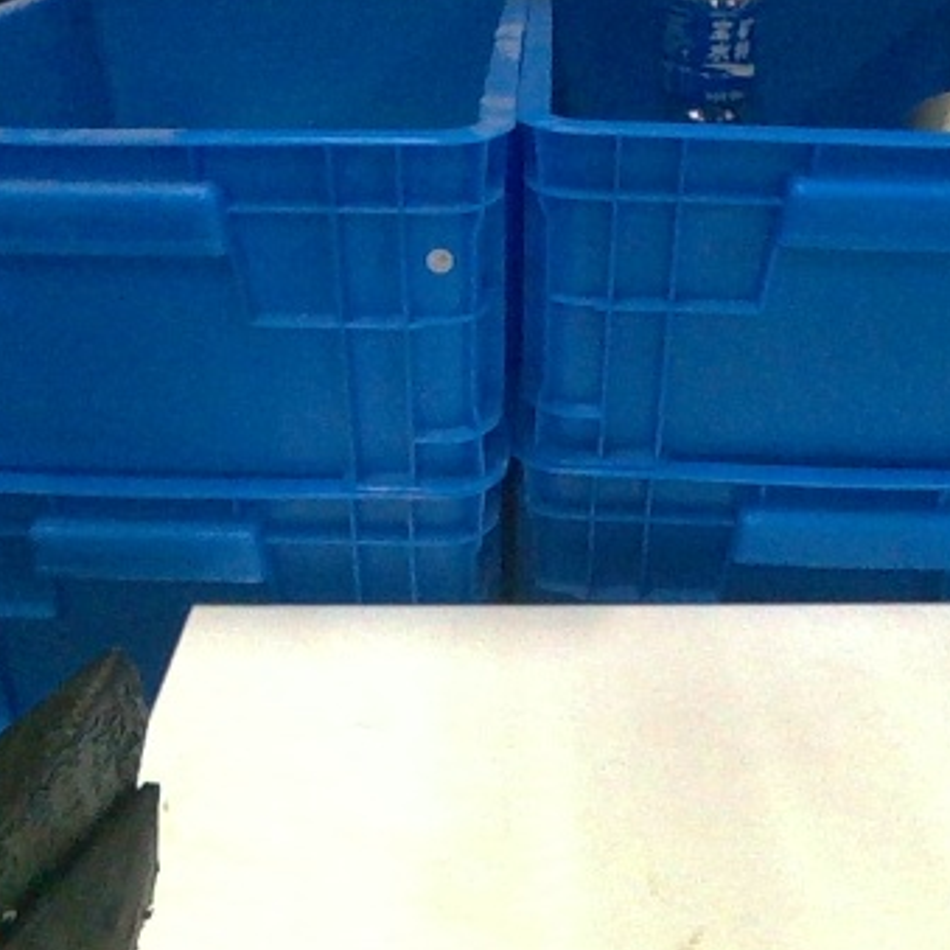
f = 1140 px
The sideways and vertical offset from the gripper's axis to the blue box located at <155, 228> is 0.140 m to the left and 0.075 m down.
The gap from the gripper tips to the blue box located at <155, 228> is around 0.361 m.
